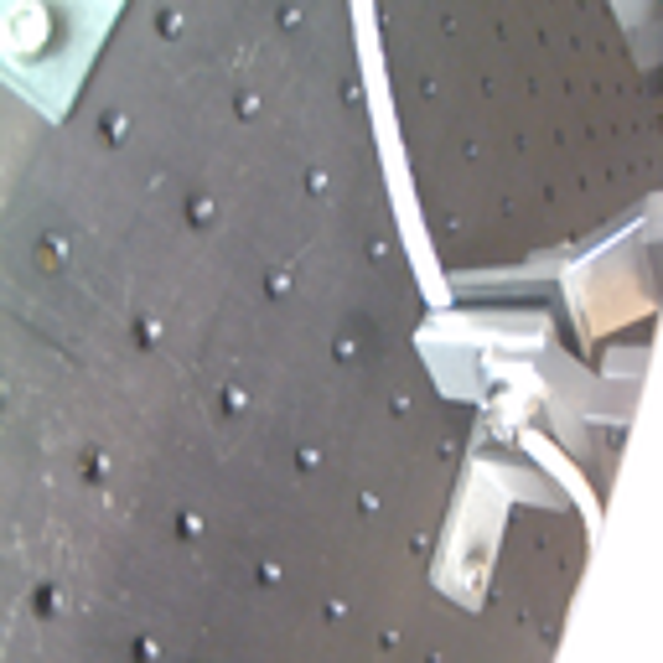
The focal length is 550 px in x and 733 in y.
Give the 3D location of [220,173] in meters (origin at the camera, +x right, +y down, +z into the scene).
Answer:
(-0.026, -0.029, 0.129)

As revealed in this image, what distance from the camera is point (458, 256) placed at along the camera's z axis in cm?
18.1

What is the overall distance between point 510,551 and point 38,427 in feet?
0.558

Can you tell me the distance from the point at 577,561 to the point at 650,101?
0.742ft

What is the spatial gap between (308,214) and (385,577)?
0.276ft

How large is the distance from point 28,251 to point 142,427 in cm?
3.8

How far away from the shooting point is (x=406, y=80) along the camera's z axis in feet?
0.549

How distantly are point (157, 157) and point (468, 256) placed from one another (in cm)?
10.9

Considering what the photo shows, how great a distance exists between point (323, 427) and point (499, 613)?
0.105m

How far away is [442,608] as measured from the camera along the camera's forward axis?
6.97 inches

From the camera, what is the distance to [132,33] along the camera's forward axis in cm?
11.5

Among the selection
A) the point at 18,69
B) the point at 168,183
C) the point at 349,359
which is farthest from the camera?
the point at 349,359

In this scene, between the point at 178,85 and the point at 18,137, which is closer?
the point at 18,137

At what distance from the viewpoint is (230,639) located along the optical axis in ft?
0.425

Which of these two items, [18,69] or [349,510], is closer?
[18,69]

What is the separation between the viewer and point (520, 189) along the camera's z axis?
8.10 inches

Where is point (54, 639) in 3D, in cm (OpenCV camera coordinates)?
(-5.9, 4.9, 10.3)

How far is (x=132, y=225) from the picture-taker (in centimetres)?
11.6

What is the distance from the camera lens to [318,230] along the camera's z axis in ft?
0.481

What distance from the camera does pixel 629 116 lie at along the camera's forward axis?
281 mm

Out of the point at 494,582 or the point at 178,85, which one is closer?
the point at 178,85

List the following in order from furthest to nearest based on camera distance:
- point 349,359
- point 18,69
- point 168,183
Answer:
point 349,359
point 168,183
point 18,69

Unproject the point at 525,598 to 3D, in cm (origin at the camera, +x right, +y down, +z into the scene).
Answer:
(8.2, 8.1, 20.9)
